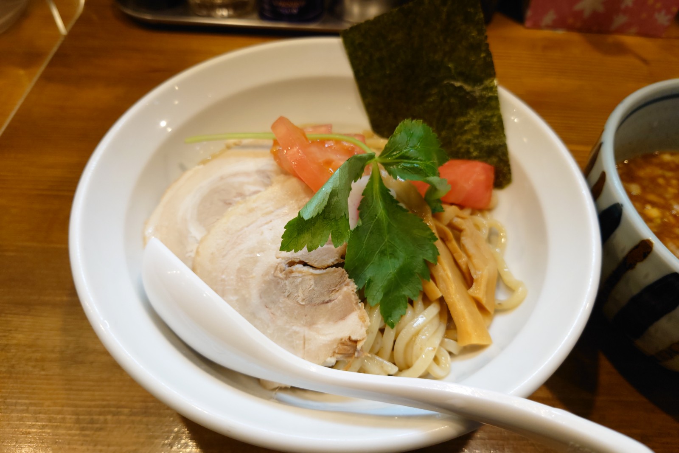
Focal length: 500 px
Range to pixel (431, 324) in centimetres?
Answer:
Estimated at 20.9 cm.
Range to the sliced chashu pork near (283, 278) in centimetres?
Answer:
Estimated at 20.0 cm.
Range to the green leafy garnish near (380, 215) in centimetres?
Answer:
Estimated at 19.5 cm.
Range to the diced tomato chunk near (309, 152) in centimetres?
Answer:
Estimated at 21.4 cm.
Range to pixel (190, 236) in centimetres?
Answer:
Estimated at 22.0 cm.
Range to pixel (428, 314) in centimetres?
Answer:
Estimated at 20.8 cm.
